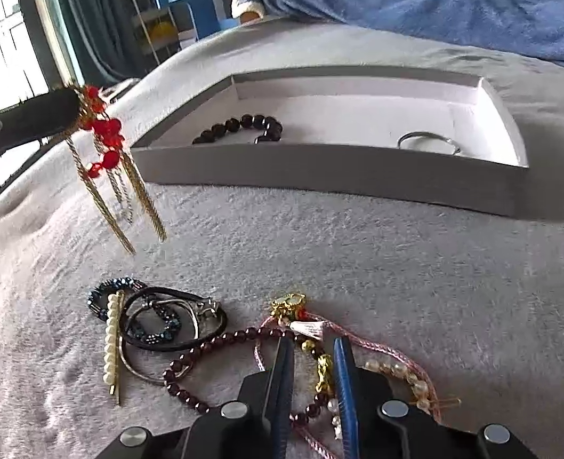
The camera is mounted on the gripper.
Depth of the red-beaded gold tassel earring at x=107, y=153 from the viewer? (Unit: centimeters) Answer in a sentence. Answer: In this image, the depth of the red-beaded gold tassel earring at x=107, y=153 is roughly 13.3 centimeters.
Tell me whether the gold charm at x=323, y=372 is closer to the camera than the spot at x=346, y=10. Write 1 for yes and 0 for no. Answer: 1
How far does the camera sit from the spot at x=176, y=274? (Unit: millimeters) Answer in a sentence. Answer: Seen from the camera, the spot at x=176, y=274 lies at a depth of 184 millimeters.
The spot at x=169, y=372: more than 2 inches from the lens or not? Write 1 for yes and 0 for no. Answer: 1
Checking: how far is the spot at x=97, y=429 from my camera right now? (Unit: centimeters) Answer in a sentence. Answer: Measured from the camera, the spot at x=97, y=429 is 11.6 centimeters away.
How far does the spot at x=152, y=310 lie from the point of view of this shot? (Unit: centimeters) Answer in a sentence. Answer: From where the picture was taken, the spot at x=152, y=310 is about 16.7 centimeters away.
